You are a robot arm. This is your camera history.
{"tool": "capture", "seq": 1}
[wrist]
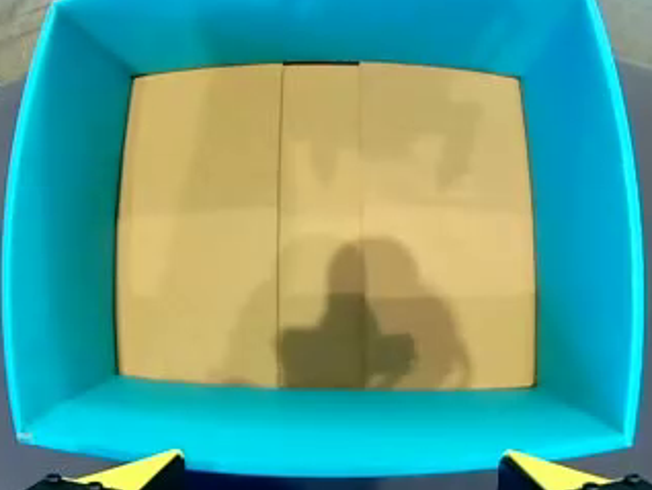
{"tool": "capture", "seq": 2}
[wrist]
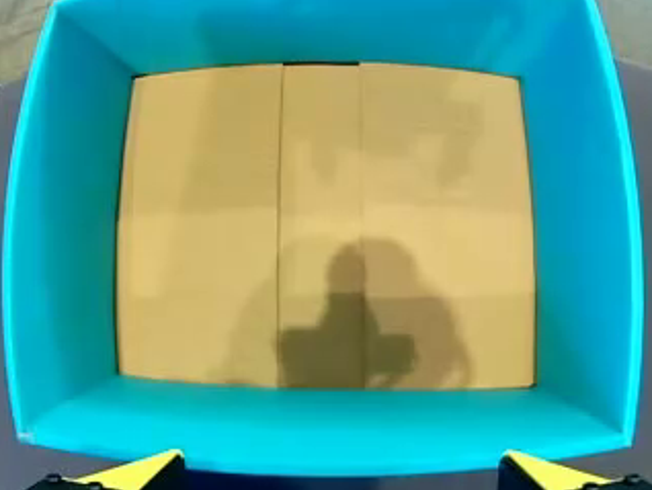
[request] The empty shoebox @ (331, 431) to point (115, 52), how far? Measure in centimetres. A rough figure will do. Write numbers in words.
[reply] Thirty-four centimetres.
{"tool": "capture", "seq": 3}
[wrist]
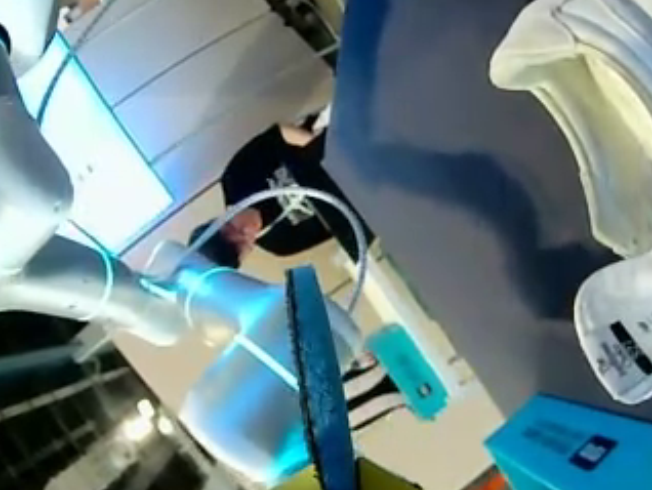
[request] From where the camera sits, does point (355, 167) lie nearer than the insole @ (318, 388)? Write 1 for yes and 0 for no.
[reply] 0
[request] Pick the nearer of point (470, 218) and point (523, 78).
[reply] Point (523, 78).
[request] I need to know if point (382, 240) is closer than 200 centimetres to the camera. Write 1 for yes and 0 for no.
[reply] 1
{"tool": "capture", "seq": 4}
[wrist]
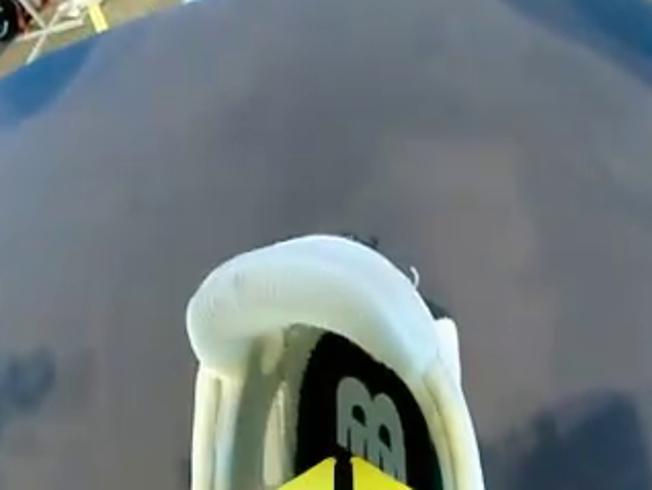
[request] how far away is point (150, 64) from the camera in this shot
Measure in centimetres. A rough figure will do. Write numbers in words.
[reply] Twenty-five centimetres.
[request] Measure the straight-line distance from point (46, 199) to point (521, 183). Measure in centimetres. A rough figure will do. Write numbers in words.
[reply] Twenty-seven centimetres.
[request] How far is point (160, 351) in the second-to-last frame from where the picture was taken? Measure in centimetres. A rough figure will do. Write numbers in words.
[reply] Two hundred five centimetres.
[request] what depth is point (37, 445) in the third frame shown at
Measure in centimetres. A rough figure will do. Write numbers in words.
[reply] Three hundred eighty-five centimetres.
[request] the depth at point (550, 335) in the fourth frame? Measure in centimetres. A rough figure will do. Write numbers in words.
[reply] Seventeen centimetres.
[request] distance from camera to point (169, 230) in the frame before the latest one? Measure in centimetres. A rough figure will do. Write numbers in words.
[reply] Two hundred eight centimetres.
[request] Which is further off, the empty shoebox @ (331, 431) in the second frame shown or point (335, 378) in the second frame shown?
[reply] Point (335, 378) in the second frame shown.
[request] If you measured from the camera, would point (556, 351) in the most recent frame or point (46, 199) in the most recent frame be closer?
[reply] Point (556, 351) in the most recent frame.
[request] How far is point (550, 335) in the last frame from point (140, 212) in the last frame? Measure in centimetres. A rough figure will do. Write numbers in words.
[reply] Twenty-one centimetres.
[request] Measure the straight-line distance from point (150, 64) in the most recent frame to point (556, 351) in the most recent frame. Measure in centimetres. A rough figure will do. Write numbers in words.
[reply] Twenty-nine centimetres.
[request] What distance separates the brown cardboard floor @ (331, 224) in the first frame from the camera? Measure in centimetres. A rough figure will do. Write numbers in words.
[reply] Thirty-four centimetres.
